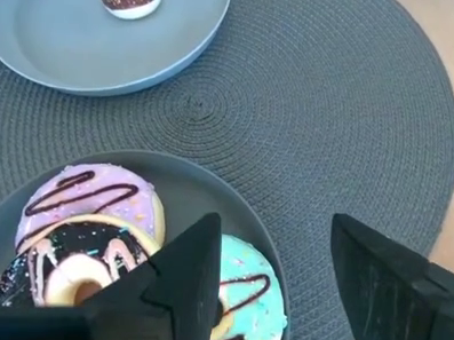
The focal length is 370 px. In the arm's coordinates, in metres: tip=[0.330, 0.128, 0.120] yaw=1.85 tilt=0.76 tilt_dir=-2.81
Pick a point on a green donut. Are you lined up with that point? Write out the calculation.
Green donut: pixel (252, 300)
Spot straight below the gripper: (275, 278)
Gap right in the image ≈ -0.013 m
Gap up in the image ≈ -0.011 m
Image right, in the arm's axes = (cos(yaw), sin(yaw)) = (cos(1.85), sin(1.85)) = (-0.276, 0.961)
Image up, in the arm's axes = (-sin(yaw), cos(yaw)) = (-0.961, -0.276)
Move = gap right × image right + gap up × image up = -0.013 × (-0.276, 0.961) + (-0.011) × (-0.961, -0.276) = (0.014, -0.009) m
Target = tip + move = (0.330, 0.128) + (0.014, -0.009) = (0.344, 0.119) m
Length of the move = √(0.014² + (-0.009)²) = 0.017 m
Lined up (within 0.02 m)? 0.017 < 0.02, so yes
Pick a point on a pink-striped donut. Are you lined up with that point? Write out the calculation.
Pink-striped donut: pixel (92, 202)
Spot straight below the gripper: (275, 278)
Gap right in the image ≈ -0.101 m
Gap up in the image ≈ 0.040 m
Image right, in the arm's axes = (cos(yaw), sin(yaw)) = (cos(1.85), sin(1.85)) = (-0.276, 0.961)
Image up, in the arm's axes = (-sin(yaw), cos(yaw)) = (-0.961, -0.276)
Move = gap right × image right + gap up × image up = -0.101 × (-0.276, 0.961) + 0.040 × (-0.961, -0.276) = (-0.011, -0.108) m
Target = tip + move = (0.330, 0.128) + (-0.011, -0.108) = (0.319, 0.020) m
Length of the move = √((-0.011)² + (-0.108)²) = 0.109 m
Lined up (within 0.02 m)? 0.109 ≥ 0.02, so no
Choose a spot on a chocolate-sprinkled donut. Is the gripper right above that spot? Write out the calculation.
Chocolate-sprinkled donut: pixel (70, 271)
Spot straight below the gripper: (275, 278)
Gap right in the image ≈ -0.094 m
Gap up in the image ≈ -0.001 m
Image right, in the arm's axes = (cos(yaw), sin(yaw)) = (cos(1.85), sin(1.85)) = (-0.276, 0.961)
Image up, in the arm's axes = (-sin(yaw), cos(yaw)) = (-0.961, -0.276)
Move = gap right × image right + gap up × image up = -0.094 × (-0.276, 0.961) + (-0.001) × (-0.961, -0.276) = (0.027, -0.090) m
Target = tip + move = (0.330, 0.128) + (0.027, -0.090) = (0.357, 0.038) m
Length of the move = √(0.027² + (-0.090)²) = 0.094 m
Lined up (within 0.02 m)? 0.094 ≥ 0.02, so no
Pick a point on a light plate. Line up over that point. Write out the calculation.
Light plate: pixel (54, 37)
Spot straight below the gripper: (275, 278)
Gap right in the image ≈ -0.165 m
Gap up in the image ≈ 0.182 m
Image right, in the arm's axes = (cos(yaw), sin(yaw)) = (cos(1.85), sin(1.85)) = (-0.276, 0.961)
Image up, in the arm's axes = (-sin(yaw), cos(yaw)) = (-0.961, -0.276)
Move = gap right × image right + gap up × image up = -0.165 × (-0.276, 0.961) + 0.182 × (-0.961, -0.276) = (-0.129, -0.209) m
Target = tip + move = (0.330, 0.128) + (-0.129, -0.209) = (0.201, -0.081) m
Length of the move = √((-0.129)² + (-0.209)²) = 0.246 m
Lined up before the move (within 0.02 m)? 0.246 ≥ 0.02, so no
